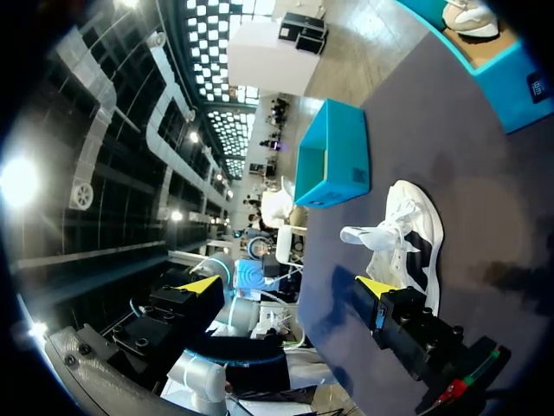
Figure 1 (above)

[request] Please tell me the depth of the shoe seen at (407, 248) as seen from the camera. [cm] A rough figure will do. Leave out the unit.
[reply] 24
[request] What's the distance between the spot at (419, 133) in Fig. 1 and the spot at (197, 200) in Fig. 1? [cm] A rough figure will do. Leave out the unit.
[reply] 847
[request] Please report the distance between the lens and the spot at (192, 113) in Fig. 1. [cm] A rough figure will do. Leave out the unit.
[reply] 603
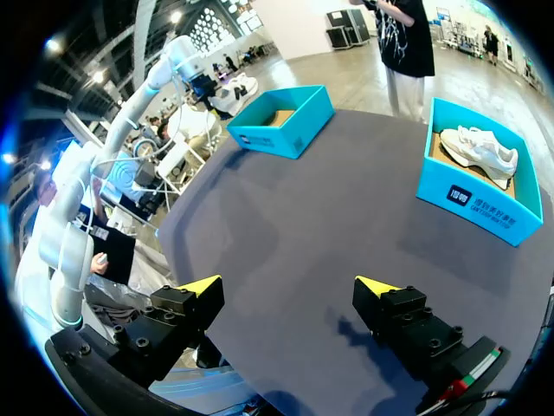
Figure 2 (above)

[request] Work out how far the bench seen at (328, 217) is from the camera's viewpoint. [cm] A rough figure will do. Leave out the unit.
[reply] 46
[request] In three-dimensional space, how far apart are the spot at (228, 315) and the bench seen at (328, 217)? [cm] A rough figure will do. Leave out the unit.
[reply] 39
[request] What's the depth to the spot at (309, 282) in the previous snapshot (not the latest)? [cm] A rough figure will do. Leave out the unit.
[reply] 88
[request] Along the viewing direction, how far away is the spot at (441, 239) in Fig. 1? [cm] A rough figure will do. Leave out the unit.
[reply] 23
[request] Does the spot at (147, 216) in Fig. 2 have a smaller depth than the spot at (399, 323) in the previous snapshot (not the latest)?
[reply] No.
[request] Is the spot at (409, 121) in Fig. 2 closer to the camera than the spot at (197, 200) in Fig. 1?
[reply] Yes.
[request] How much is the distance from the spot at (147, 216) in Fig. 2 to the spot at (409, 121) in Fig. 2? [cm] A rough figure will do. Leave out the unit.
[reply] 419
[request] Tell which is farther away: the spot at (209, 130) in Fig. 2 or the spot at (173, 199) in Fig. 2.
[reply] spot at (173, 199) in Fig. 2
